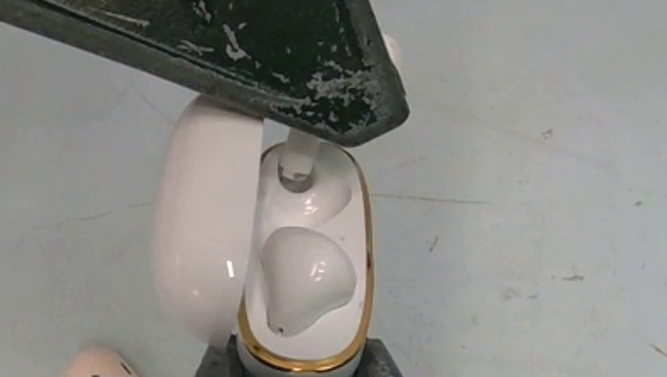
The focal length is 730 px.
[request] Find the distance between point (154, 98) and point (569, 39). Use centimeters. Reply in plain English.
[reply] roughly 21.2 centimetres
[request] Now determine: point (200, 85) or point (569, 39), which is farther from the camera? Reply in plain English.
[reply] Looks like point (569, 39).
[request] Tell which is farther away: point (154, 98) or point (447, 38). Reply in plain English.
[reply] Point (154, 98) is further away.
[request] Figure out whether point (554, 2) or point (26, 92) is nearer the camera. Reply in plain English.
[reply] Looks like point (554, 2).
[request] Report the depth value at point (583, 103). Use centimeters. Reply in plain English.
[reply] Roughly 29.0 centimetres.
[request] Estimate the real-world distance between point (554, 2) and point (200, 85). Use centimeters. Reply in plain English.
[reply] Close to 22.8 centimetres.
